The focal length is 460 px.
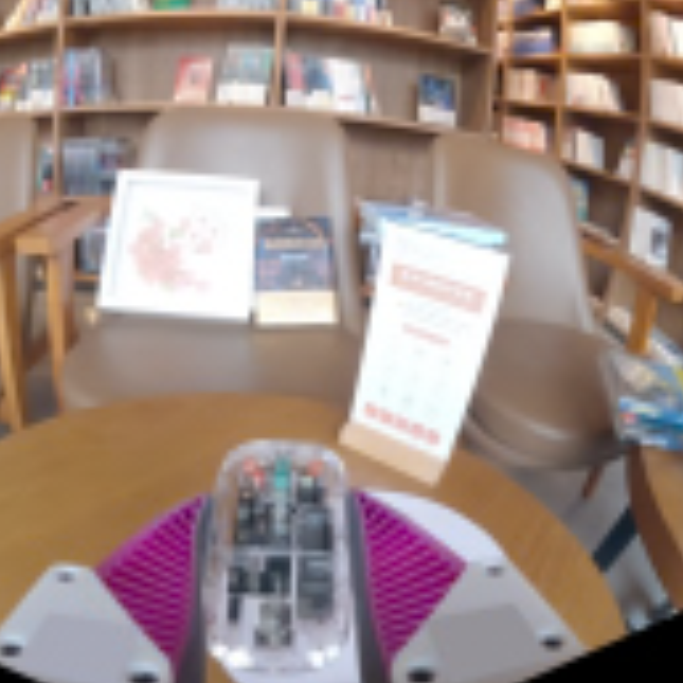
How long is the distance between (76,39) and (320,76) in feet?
3.457

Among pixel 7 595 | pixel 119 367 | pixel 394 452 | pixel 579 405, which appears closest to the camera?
pixel 7 595

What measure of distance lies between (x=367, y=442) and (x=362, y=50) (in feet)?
6.232

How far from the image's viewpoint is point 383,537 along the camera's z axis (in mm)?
123

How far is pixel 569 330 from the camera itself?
3.563 ft

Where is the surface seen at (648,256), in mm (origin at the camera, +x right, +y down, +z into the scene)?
(1656, -417, 2024)

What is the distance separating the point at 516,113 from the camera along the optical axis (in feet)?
11.049

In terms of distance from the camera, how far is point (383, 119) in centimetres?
172.5

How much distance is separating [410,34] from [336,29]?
30.2 cm

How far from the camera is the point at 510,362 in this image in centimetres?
87.8

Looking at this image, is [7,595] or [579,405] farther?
[579,405]

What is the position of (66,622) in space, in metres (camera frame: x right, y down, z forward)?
(-0.055, 0.060, 0.070)

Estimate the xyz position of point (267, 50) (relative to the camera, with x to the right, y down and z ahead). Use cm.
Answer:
(-25.1, -110.7, 149.9)

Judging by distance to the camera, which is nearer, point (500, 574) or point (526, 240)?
point (500, 574)

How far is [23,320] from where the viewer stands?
0.780 meters

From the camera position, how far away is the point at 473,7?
1.636m

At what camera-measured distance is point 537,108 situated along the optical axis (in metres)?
2.958

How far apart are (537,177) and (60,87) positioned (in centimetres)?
172.9

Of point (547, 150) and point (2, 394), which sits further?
point (547, 150)

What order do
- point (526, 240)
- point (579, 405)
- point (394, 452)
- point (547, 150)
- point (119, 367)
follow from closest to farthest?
point (394, 452) < point (119, 367) < point (579, 405) < point (526, 240) < point (547, 150)

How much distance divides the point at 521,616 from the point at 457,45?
2005 mm

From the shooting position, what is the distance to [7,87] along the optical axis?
54.57 inches

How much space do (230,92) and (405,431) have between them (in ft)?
5.216
